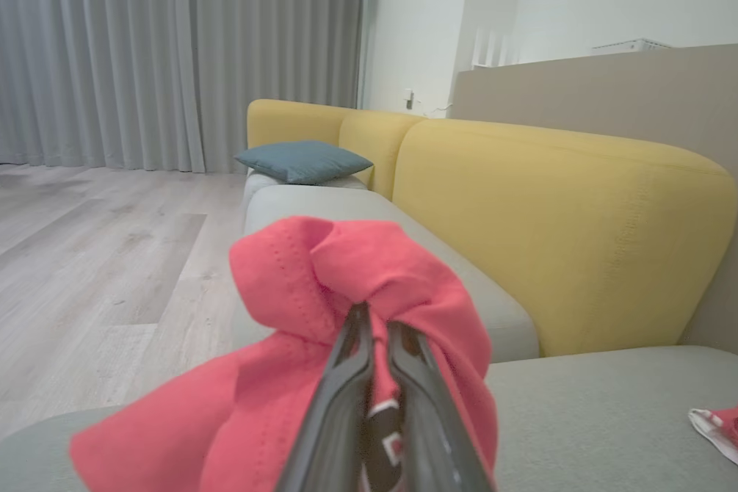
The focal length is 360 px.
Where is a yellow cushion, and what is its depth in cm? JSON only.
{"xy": [586, 215], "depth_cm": 64.5}
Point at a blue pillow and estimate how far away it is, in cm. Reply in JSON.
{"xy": [299, 162], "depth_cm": 155.3}
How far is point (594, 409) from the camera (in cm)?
41.1
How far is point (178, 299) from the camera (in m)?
1.24
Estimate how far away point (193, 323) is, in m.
1.12
